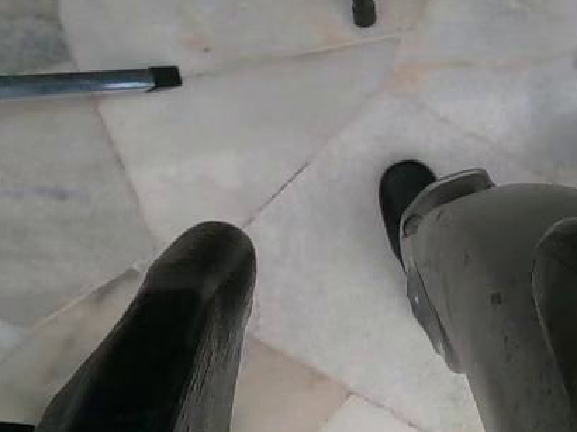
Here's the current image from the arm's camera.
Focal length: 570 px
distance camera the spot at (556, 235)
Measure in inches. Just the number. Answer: 3.8
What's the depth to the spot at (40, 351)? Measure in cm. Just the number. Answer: 66.7
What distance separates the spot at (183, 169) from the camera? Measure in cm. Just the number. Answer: 61.7
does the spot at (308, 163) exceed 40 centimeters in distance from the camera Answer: Yes
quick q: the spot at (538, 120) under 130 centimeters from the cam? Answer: Yes
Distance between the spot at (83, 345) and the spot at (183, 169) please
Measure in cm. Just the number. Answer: 23.5
